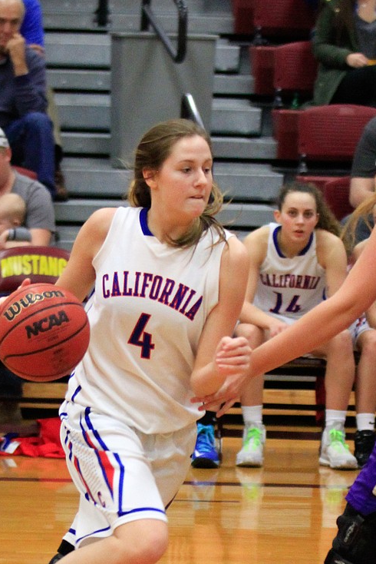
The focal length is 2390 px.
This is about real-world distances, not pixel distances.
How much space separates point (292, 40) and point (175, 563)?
33.1 feet

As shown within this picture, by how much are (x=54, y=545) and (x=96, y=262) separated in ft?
9.60

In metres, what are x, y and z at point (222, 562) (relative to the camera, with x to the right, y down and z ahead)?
(0.13, 1.04, 8.92)

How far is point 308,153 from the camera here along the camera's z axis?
52.8 feet

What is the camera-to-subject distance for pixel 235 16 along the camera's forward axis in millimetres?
18965

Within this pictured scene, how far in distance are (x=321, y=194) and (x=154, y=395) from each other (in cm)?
671

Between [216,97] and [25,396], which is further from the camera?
[216,97]

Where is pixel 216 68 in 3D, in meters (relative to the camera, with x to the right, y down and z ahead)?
(0.22, -1.67, 18.76)

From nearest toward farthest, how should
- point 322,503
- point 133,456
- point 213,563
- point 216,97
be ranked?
point 133,456
point 213,563
point 322,503
point 216,97

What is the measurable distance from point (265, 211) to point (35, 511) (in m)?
6.63

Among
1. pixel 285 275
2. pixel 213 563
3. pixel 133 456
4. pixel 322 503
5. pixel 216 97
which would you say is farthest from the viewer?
pixel 216 97

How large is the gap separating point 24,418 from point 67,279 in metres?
6.95

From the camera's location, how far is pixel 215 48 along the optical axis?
16.9m

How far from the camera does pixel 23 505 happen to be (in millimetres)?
10326

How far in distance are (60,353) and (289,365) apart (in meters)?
6.85

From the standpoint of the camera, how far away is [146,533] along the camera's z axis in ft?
18.3

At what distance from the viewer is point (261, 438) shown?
1233 centimetres

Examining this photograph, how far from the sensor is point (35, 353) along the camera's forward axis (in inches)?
241

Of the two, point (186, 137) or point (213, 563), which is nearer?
point (186, 137)

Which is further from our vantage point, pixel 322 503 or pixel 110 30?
pixel 110 30

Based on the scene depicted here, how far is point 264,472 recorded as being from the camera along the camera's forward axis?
12012 mm

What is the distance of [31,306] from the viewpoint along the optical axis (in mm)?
6231

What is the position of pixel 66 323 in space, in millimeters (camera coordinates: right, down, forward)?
(-308, 106, 6062)
